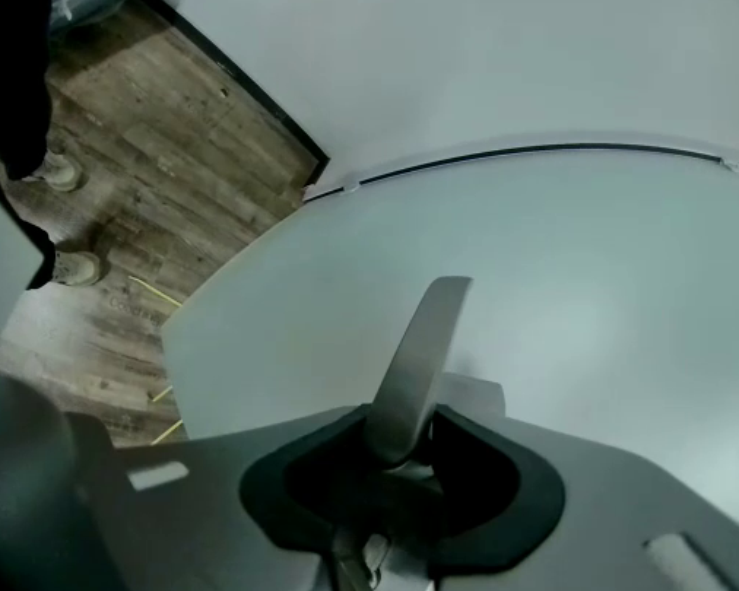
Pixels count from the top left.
Query: What depth does the camera see point x=362, y=170 at?
A) 832 millimetres
B) 1785 millimetres
Result: A
Query: What depth does the camera see point x=269, y=161 at?
A) 859 millimetres
B) 416 millimetres
C) 1772 millimetres
Result: A
Query: What depth does the camera see point x=358, y=102 at?
A) 716 millimetres
B) 1405 millimetres
Result: A
Query: What depth does the camera see point x=418, y=155 at?
A) 676 millimetres
B) 403 millimetres
Result: A
